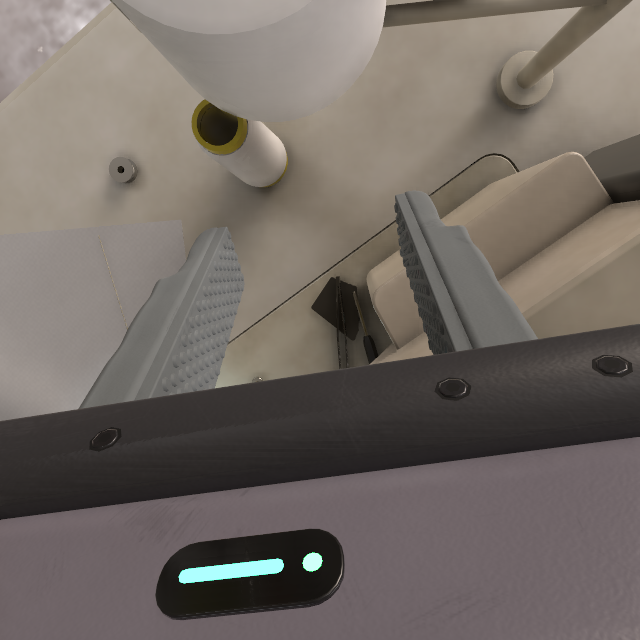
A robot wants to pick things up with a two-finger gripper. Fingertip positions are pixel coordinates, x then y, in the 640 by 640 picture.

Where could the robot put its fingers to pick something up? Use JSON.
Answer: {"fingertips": [[119, 195], [130, 146]]}

